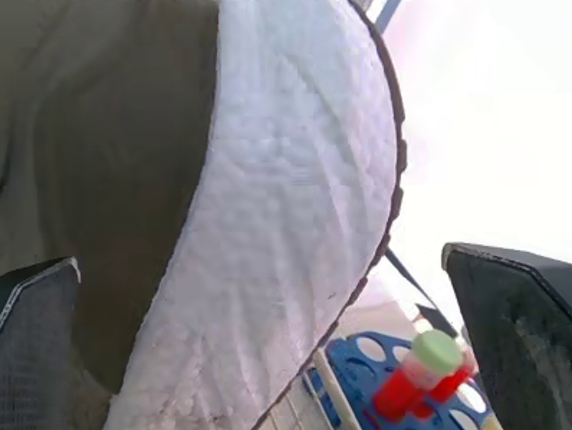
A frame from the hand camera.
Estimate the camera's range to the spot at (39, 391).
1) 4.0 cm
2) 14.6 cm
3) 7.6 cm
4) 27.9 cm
3
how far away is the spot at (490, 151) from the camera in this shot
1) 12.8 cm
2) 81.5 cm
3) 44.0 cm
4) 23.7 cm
2
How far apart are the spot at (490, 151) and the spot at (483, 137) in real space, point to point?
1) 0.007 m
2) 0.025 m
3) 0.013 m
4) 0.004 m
2
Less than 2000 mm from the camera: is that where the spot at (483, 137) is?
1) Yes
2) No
1
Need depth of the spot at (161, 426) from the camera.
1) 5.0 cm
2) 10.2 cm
2
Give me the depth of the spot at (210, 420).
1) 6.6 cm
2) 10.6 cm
2
